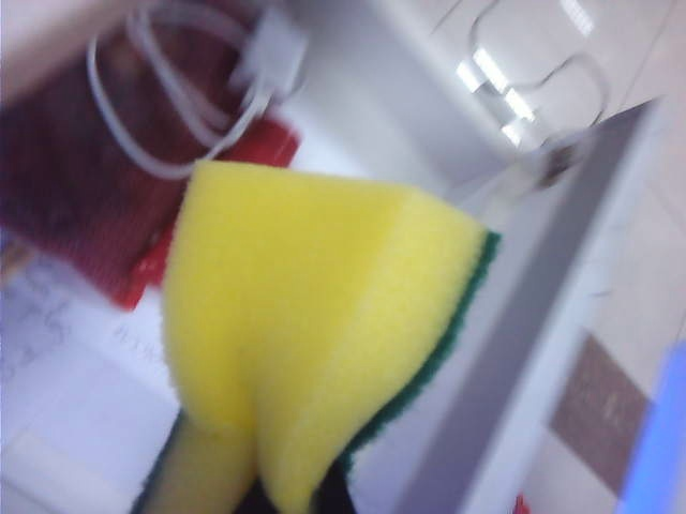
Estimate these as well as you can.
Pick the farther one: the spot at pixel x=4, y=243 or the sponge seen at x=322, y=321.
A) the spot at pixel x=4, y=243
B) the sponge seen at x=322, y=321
A) the spot at pixel x=4, y=243
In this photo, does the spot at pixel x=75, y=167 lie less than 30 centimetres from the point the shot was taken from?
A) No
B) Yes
B) Yes
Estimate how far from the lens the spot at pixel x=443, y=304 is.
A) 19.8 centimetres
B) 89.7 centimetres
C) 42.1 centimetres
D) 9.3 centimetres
D) 9.3 centimetres
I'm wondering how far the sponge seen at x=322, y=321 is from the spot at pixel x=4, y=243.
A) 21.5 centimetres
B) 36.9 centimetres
A) 21.5 centimetres
